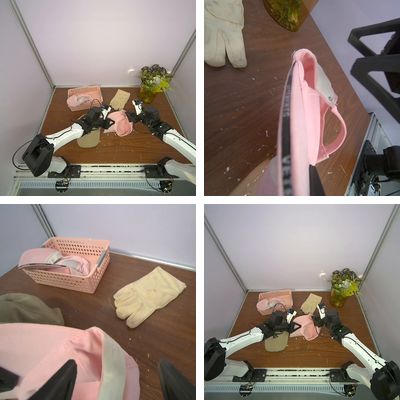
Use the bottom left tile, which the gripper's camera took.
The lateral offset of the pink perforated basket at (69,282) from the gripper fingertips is 15.2 centimeters left.
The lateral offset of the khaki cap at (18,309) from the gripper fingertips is 22.8 centimeters left.
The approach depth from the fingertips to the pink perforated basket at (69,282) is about 30.6 centimeters.
